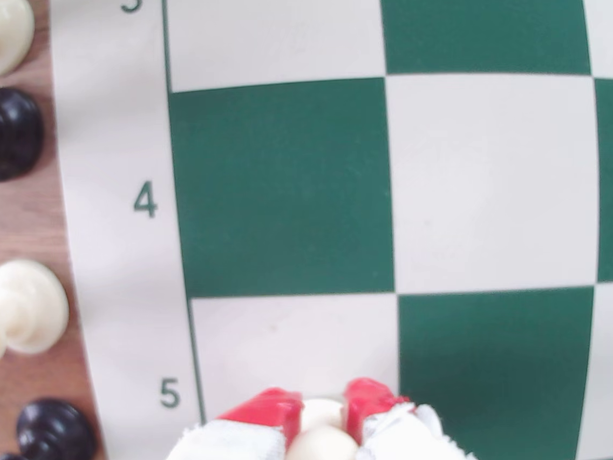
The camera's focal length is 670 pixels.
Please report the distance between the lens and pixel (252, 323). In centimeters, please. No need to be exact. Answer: Estimated at 12 cm.
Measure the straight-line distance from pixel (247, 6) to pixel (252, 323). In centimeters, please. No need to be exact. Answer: approx 6 cm
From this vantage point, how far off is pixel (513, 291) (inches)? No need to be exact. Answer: Its depth is about 4 in.
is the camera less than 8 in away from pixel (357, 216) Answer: yes
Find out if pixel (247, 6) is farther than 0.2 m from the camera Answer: no
